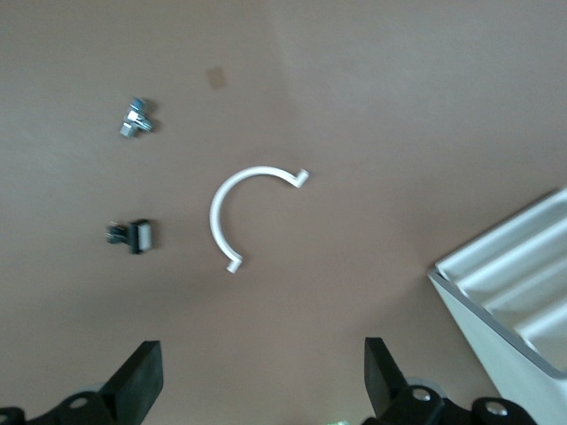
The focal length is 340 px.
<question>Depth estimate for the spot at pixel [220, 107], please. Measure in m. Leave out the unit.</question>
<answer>0.511</answer>
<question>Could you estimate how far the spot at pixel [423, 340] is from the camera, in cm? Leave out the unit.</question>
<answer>60.6</answer>
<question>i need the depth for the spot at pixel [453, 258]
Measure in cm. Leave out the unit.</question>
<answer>56.2</answer>
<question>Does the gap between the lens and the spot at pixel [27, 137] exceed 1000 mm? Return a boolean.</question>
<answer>false</answer>
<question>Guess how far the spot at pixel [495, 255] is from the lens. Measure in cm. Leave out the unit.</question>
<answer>54.9</answer>
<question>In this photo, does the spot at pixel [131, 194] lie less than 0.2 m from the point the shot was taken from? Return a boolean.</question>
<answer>false</answer>
